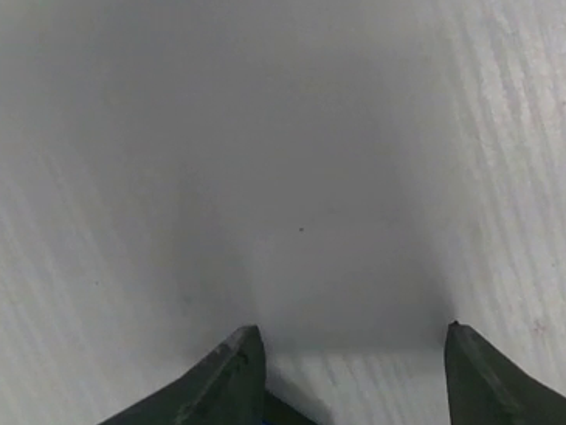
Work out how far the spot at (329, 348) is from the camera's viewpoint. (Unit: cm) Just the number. 15.5
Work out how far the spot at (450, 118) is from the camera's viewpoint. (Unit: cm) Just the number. 13.8
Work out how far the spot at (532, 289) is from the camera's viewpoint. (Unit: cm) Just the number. 14.7
